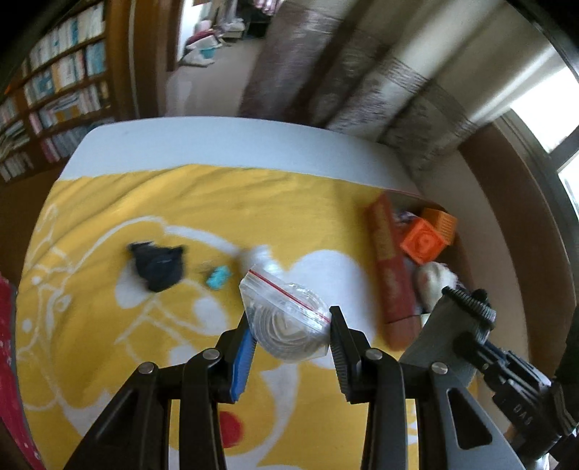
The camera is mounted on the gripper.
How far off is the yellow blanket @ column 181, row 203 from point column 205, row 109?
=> My estimate is 163.5 cm.
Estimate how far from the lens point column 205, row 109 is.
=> Its depth is about 138.1 cm.
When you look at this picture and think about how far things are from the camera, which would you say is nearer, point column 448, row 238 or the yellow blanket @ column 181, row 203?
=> It looks like the yellow blanket @ column 181, row 203 is nearer.
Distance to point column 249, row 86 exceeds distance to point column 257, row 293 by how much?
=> 32.6 cm, approximately.
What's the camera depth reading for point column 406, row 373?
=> Roughly 6.8 cm.
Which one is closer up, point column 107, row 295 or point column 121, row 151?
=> Closer: point column 107, row 295
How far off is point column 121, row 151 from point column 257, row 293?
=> approx 39.5 cm
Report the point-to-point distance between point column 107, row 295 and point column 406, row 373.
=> Straight line: 28.6 cm.
